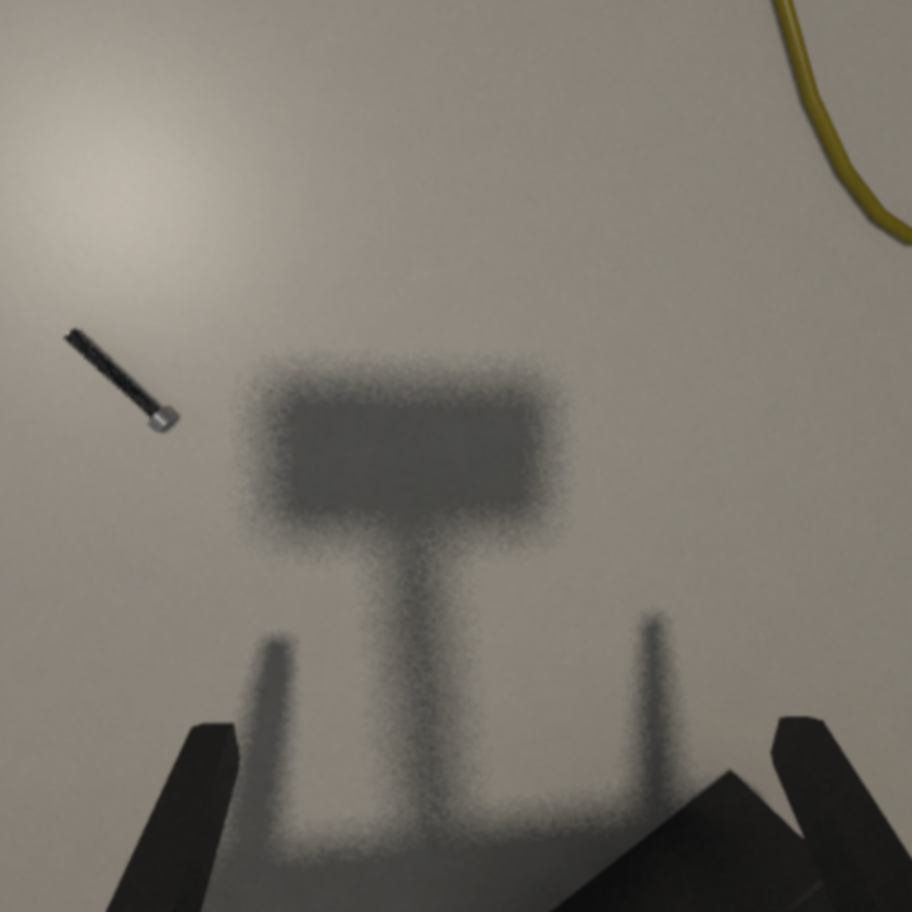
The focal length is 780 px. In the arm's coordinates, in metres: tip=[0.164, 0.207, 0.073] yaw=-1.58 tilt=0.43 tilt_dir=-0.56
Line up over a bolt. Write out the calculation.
Bolt: pixel (120, 381)
Going straight down, the gripper lands at: (422, 592)
Error right in the picture ≈ -0.071 m
Error up in the picture ≈ 0.058 m
Picture right, in the arm's axes = (cos(yaw), sin(yaw)) = (cos(-1.58), sin(-1.58)) = (-0.009, -1.000)
Picture up, in the arm's axes = (-sin(yaw), cos(yaw)) = (1.000, -0.009)
Move = error right × picture right + error up × picture up = -0.071 × (-0.009, -1.000) + 0.058 × (1.000, -0.009) = (0.059, 0.070) m
Target = tip + move = (0.164, 0.207) + (0.059, 0.070) = (0.223, 0.277) m
Distance to move = √(0.059² + 0.070²) = 0.092 m
Lined up before the move (within 0.02 m)? 0.092 ≥ 0.02, so no
